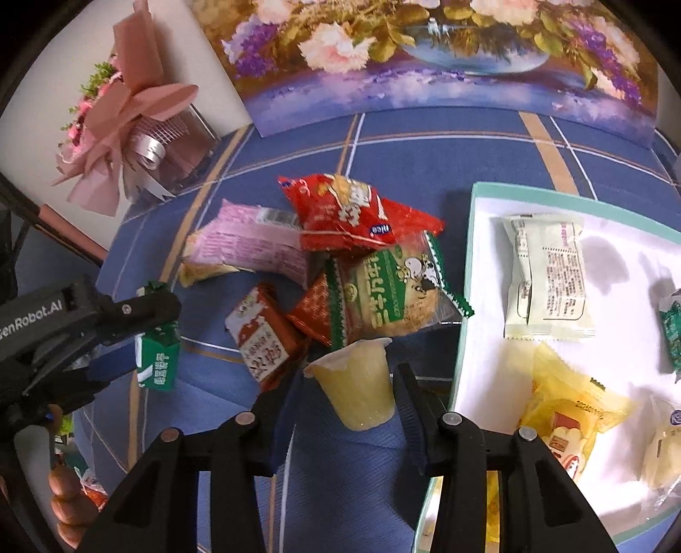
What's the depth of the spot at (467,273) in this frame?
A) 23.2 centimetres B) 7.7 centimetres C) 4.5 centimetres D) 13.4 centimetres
D
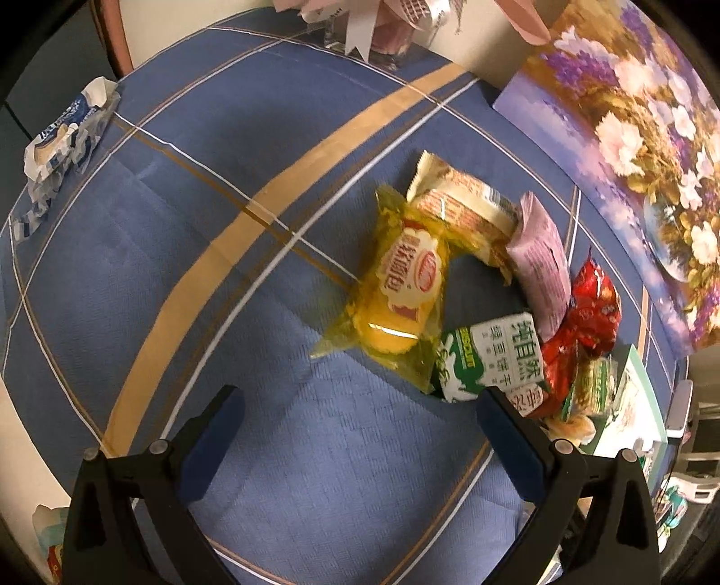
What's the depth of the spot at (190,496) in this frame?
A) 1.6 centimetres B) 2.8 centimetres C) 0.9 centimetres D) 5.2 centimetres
D
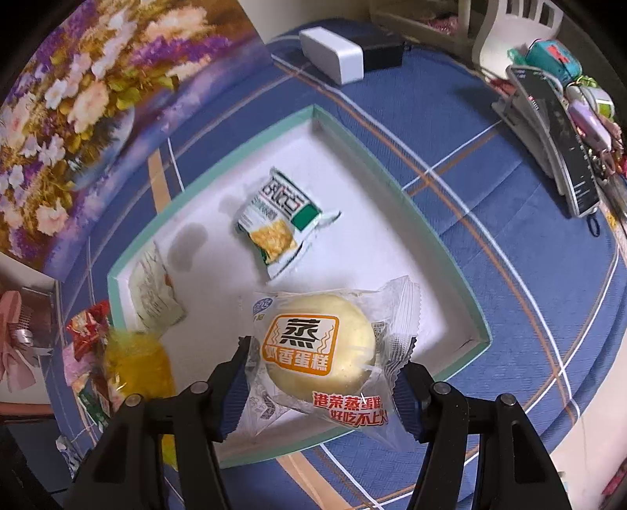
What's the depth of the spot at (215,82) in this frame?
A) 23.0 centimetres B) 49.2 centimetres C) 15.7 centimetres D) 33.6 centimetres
A
